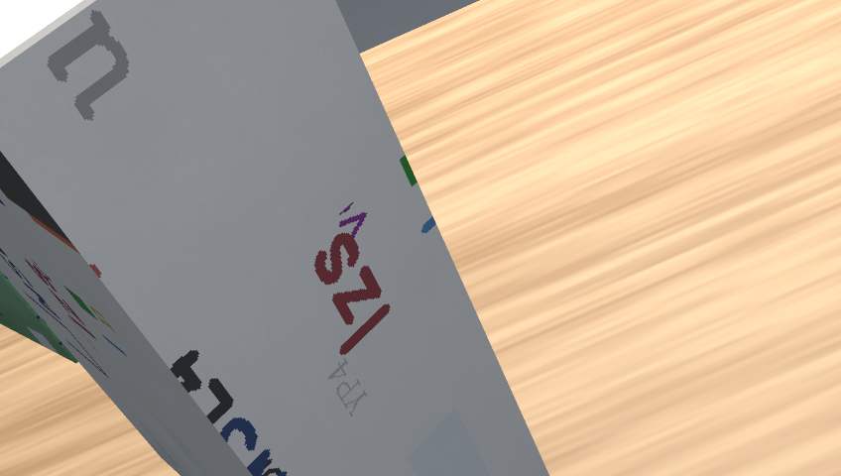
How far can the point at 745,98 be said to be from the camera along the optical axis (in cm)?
39.6

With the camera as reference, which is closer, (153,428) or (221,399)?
(221,399)

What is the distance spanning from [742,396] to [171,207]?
0.647 feet

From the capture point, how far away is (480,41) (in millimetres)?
495

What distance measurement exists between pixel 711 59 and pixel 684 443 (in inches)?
7.49

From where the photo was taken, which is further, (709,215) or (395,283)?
(709,215)

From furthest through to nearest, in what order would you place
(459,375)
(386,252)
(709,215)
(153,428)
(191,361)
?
1. (709,215)
2. (153,428)
3. (459,375)
4. (386,252)
5. (191,361)

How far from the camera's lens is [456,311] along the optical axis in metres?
0.222

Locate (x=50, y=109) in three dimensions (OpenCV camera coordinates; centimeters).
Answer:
(-5.4, -1.9, 14.7)

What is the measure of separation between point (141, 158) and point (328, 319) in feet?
0.176

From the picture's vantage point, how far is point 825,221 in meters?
0.337

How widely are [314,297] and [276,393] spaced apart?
2.0 cm

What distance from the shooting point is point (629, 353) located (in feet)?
1.067

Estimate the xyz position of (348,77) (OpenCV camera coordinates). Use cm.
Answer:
(-1.3, -2.9, 18.2)

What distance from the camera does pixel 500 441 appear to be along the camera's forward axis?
0.247 m

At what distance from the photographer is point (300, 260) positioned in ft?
0.616

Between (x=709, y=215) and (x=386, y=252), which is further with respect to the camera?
(x=709, y=215)

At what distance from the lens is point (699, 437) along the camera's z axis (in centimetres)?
29.4

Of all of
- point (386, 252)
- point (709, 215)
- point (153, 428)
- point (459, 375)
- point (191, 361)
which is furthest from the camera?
point (709, 215)

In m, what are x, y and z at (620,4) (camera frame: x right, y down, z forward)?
(0.094, -0.109, 0.476)

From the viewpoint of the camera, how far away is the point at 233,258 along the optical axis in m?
0.177

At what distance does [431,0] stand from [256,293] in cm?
205.7

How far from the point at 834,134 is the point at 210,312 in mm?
269
